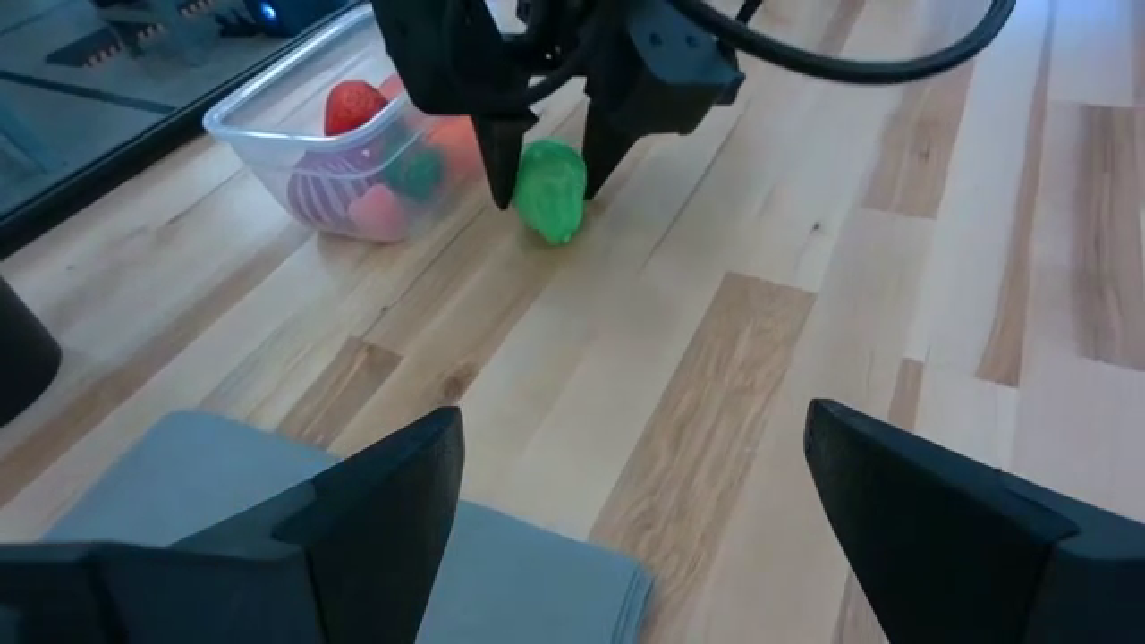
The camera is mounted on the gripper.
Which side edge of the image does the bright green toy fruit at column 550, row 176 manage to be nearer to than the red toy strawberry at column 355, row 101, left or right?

Right

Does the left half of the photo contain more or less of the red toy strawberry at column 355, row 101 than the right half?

More

